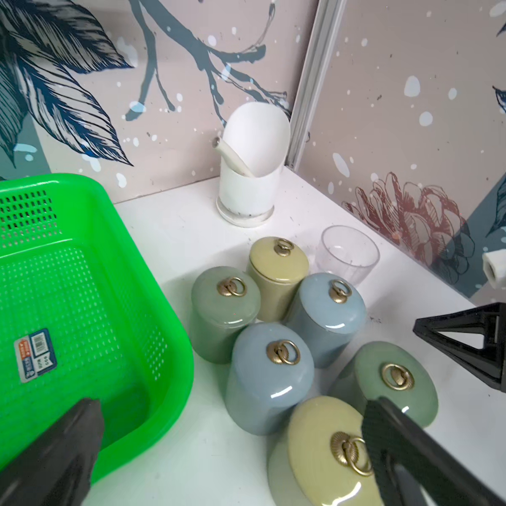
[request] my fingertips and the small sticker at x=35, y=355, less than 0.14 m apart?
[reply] Nope.
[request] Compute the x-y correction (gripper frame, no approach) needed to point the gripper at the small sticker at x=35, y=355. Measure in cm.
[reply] Left 22.6 cm, down 16.1 cm.
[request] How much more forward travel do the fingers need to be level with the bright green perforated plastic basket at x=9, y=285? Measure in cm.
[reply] About 25.8 cm.
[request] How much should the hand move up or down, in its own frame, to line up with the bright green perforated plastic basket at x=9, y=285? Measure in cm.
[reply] Down 12.8 cm.
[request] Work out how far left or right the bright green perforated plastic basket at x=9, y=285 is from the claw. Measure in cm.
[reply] Left 30.2 cm.
